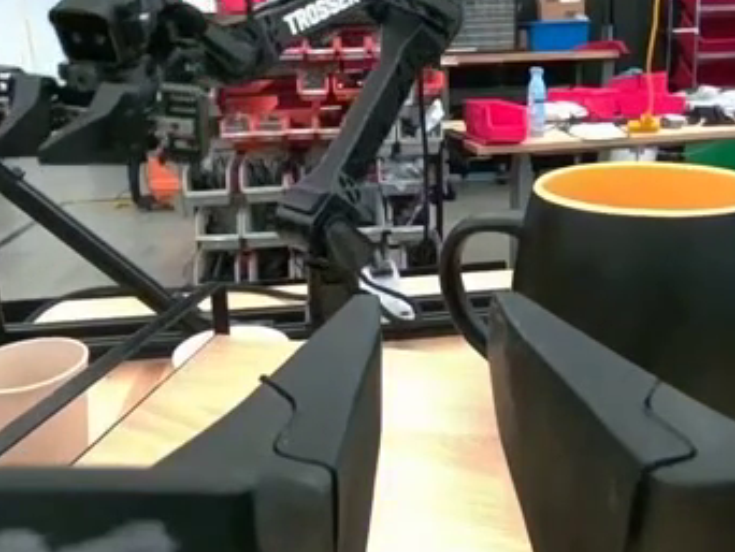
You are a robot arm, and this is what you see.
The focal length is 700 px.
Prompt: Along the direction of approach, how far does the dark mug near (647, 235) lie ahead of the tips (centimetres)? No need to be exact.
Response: 12

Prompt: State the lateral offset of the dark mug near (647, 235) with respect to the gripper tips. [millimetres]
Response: right: 82

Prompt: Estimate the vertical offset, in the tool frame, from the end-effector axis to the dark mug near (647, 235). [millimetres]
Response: down: 36

